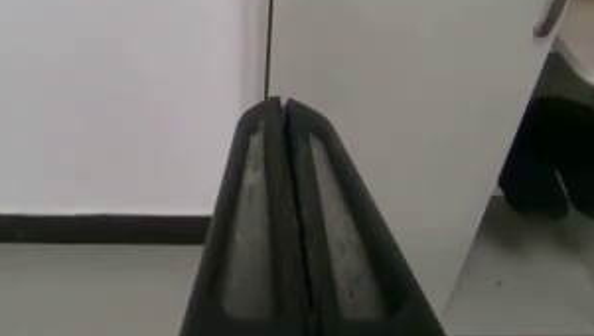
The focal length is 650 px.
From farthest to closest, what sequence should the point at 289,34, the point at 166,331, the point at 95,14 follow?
the point at 166,331
the point at 95,14
the point at 289,34

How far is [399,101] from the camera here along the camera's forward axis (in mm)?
610

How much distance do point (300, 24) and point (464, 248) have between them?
0.374m

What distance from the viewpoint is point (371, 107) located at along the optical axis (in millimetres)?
611

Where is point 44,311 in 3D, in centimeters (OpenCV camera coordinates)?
(-41.5, 23.6, 103.2)

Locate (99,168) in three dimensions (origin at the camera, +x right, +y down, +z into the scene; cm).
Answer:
(-31.9, 0.2, 102.0)

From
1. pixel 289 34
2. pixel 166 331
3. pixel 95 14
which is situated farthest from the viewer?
pixel 166 331

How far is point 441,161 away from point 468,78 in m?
0.104

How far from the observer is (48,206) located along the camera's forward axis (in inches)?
42.11

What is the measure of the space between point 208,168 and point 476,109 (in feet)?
1.681

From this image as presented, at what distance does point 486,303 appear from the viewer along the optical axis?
0.959 metres

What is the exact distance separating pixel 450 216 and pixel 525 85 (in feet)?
0.602

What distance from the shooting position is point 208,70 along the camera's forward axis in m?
0.909

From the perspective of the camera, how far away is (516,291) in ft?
3.200

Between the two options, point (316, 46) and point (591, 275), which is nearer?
point (316, 46)

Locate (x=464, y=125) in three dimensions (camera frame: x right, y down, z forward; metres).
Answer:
(0.159, -0.041, 0.642)

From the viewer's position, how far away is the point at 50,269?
3.561 ft

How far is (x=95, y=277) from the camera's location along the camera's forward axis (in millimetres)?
1081

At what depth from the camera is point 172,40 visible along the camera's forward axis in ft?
2.857

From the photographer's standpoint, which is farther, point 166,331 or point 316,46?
point 166,331

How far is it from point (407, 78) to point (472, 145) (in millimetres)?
118

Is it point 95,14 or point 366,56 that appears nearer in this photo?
point 366,56

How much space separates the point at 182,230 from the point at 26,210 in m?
0.270
